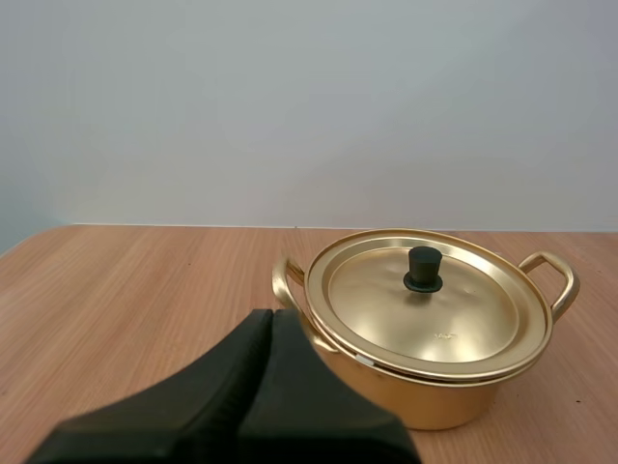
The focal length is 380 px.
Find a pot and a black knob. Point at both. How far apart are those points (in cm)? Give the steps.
Pot: pixel (421, 318), depth ≈ 24.3 cm
Black knob: pixel (423, 279), depth ≈ 26.2 cm
Difference across the image ≈ 2.4 cm
Depth difference = 26.2 − 24.3 = 1.9 cm
Total distance = √(difference across the image² + depth difference²) = √(2.4² + 1.9²) = 3.1 cm
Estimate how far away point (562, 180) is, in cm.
48.1
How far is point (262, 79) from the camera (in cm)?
41.9
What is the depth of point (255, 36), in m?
0.397
